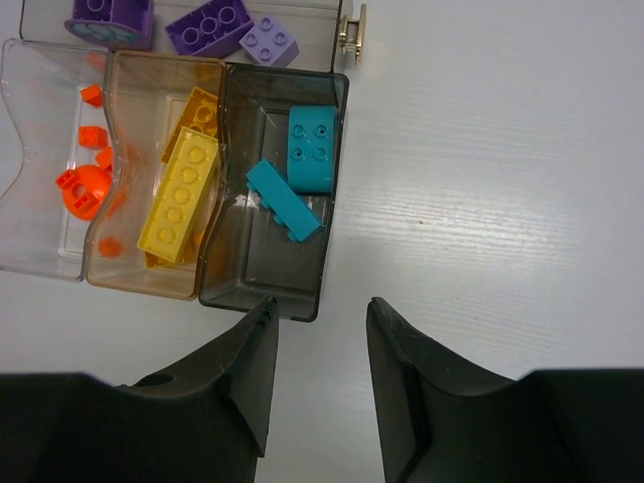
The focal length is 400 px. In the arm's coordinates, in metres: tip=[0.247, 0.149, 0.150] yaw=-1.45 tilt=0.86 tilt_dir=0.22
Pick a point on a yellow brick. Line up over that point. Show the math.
Yellow brick: at (164, 236)
Spot straight below the gripper: (346, 277)
Offset right in the image ≈ -0.132 m
Offset up in the image ≈ 0.032 m
Image right, in the arm's axes = (cos(yaw), sin(yaw)) = (cos(-1.45), sin(-1.45)) = (0.121, -0.993)
Image up, in the arm's axes = (-sin(yaw), cos(yaw)) = (0.993, 0.121)
Move = offset right · image right + offset up · image up = -0.132 · (0.121, -0.993) + 0.032 · (0.993, 0.121) = (0.016, 0.135) m
Target = tip + move = (0.247, 0.149) + (0.016, 0.135) = (0.263, 0.284) m
Distance to move = √(0.016² + 0.135²) = 0.136 m
Lined up before moving (within 0.02 m)? 0.136 ≥ 0.02, so no
